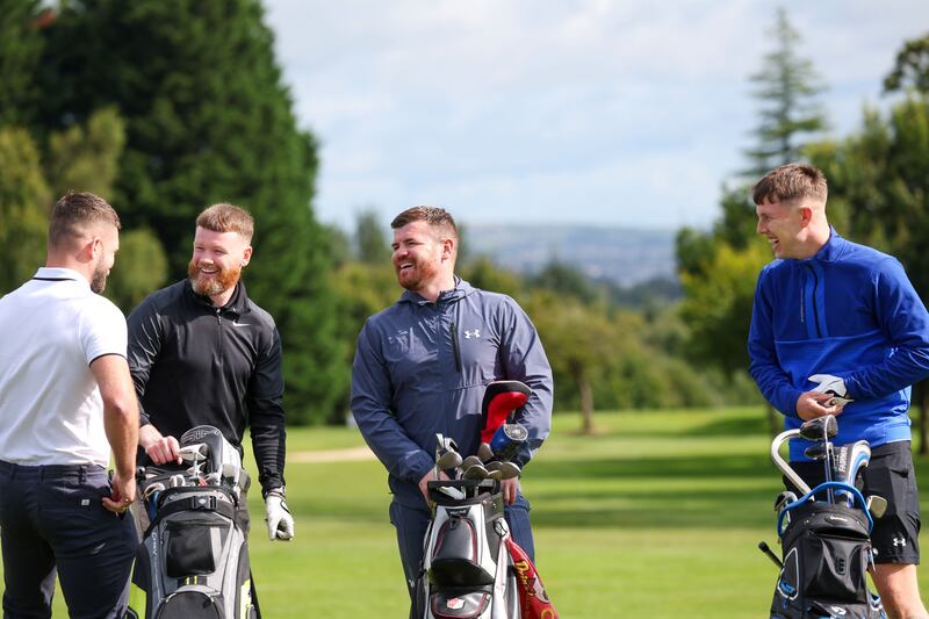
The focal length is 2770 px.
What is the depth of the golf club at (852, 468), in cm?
1129.7
